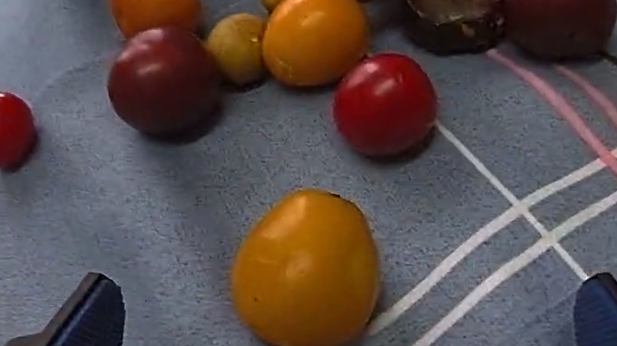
[request] Would turning the camera to the right make the dark plum drift toward the edge of the frame?
[A] no [B] yes
[reply] B
[request] From the camera's view, which side of the yellow fruit at <306, 269> faces away from the dark plum, right or left, so a sideways reach there won't hit the dark plum?
[A] right [B] left
[reply] A
[request] If you swept your eyes down from the top edge of the picture, which of the dark plum or the yellow fruit at <306, 269> would you come to first?
[A] the yellow fruit [B] the dark plum
[reply] B
